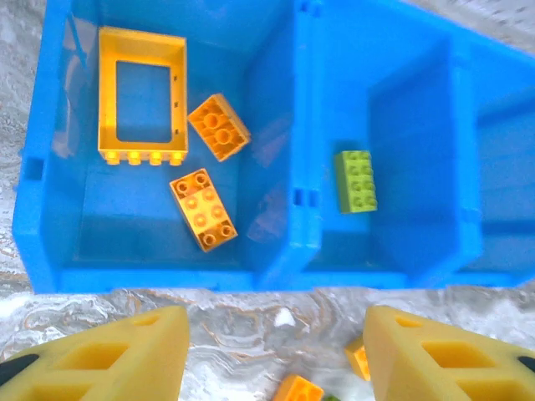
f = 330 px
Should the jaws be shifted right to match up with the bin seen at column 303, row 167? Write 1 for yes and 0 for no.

1

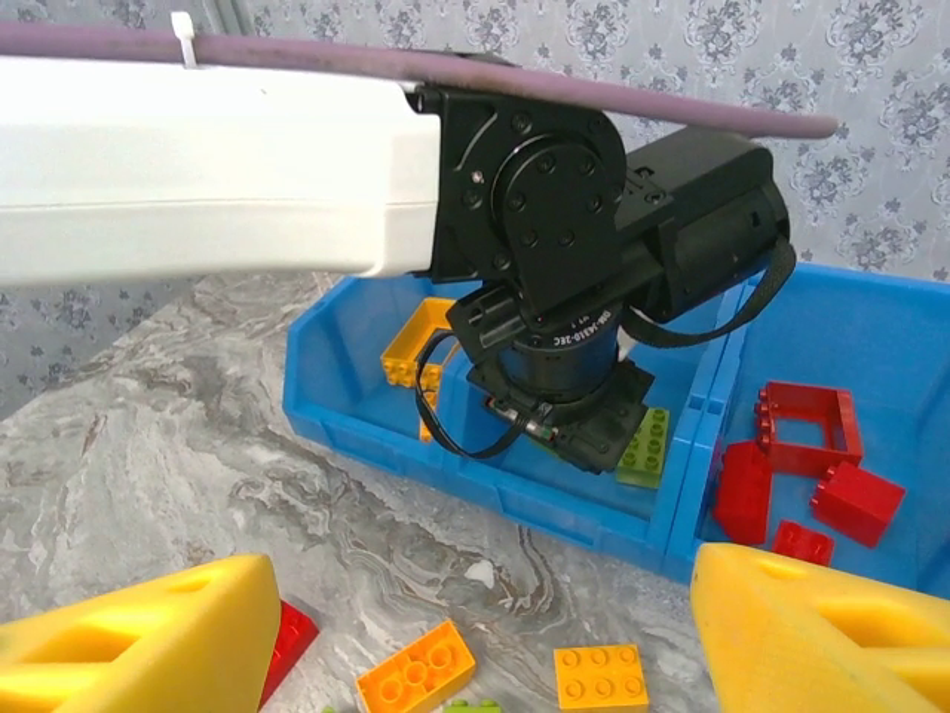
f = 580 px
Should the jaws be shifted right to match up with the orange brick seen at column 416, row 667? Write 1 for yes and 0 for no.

0

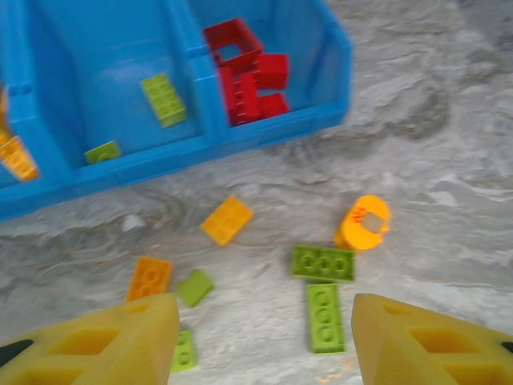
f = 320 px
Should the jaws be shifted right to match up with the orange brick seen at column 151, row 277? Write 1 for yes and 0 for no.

0

